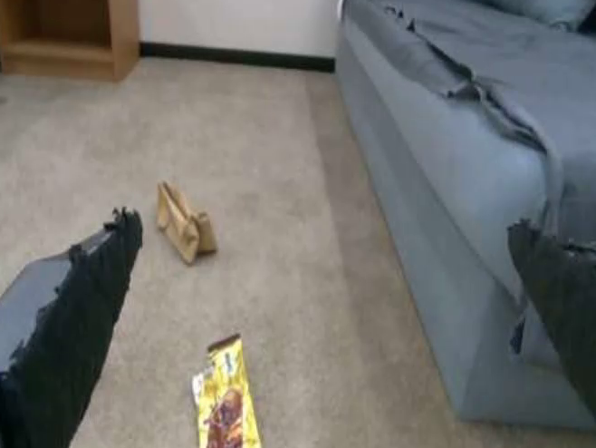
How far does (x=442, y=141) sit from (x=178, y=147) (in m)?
0.780

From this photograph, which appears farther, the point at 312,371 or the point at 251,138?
the point at 251,138

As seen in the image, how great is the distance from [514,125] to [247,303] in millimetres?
453

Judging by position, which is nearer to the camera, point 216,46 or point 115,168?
point 115,168

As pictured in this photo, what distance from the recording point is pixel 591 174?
1.421ft

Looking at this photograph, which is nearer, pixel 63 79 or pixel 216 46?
pixel 63 79

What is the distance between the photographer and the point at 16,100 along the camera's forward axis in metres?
1.316

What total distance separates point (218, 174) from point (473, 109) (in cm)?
67.7

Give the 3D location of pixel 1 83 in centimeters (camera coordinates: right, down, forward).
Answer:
(-97.0, -34.3, 140.5)

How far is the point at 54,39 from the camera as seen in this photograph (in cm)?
163.8

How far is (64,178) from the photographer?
39.21 inches

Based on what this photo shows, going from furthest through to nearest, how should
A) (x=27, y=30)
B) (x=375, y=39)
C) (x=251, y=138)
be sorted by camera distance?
(x=27, y=30), (x=251, y=138), (x=375, y=39)

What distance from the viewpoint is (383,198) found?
100.9cm

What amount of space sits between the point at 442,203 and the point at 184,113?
3.103ft

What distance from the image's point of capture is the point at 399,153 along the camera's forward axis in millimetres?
877

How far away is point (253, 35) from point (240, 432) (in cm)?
151.5

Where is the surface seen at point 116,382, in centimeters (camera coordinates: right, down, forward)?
(-25.1, 16.4, 59.6)

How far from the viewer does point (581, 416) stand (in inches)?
23.73

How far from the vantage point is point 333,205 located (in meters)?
1.035

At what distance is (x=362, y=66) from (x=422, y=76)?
1.666 feet

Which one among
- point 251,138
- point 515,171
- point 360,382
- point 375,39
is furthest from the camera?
point 251,138

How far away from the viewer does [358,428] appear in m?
0.589

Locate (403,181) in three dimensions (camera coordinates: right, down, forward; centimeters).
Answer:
(20.3, -6.1, 85.8)
